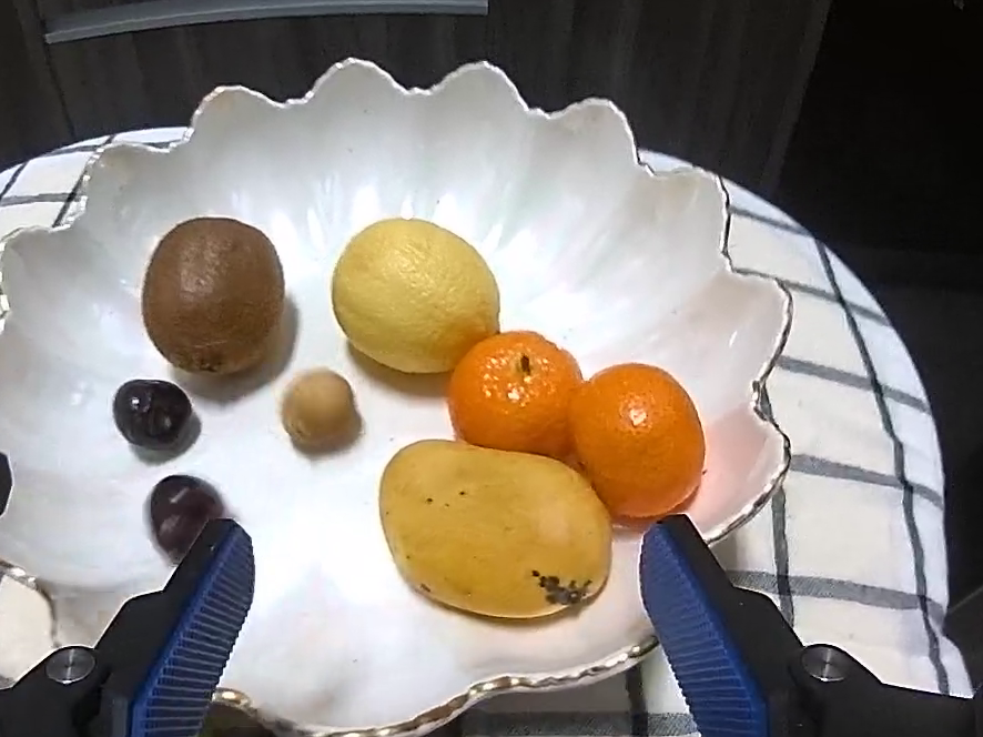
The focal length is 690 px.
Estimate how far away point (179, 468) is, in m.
0.235
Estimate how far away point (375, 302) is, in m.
0.232
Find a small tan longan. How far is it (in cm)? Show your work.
Location: (317, 405)
Endpoints: (307, 371), (330, 451)
Apparent span = sqrt((330 - 307)^2 + (451 - 371)^2) = 83 px
Real span ≈ 2.9 cm
Distance = focal length * real span / apparent span = 690 * 2.9 / 83 = 24.1 cm
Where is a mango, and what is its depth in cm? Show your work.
Location: (492, 528)
Endpoints: (478, 616), (508, 452)
Apparent span = sqrt((508 - 478)^2 + (616 - 452)^2) = 167 px
Real span ≈ 4.7 cm
Distance = focal length * real span / apparent span = 690 * 4.7 / 167 = 19.4 cm
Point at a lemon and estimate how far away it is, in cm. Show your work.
Location: (416, 294)
Endpoints: (381, 367), (449, 231)
Apparent span = sqrt((449 - 381)^2 + (367 - 231)^2) = 152 px
Real span ≈ 5.3 cm
Distance = focal length * real span / apparent span = 690 * 5.3 / 152 = 24.1 cm
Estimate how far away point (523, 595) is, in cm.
17.1
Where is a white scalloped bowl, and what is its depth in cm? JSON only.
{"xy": [546, 180], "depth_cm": 29.7}
